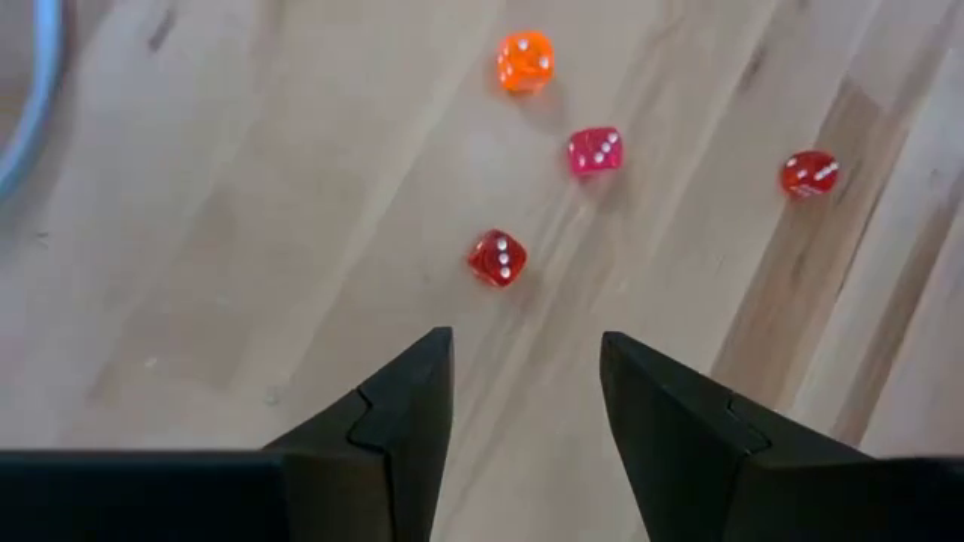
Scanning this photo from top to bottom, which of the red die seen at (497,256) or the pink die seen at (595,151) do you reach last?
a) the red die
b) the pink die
a)
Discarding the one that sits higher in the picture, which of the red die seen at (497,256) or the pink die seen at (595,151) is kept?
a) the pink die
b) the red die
b)
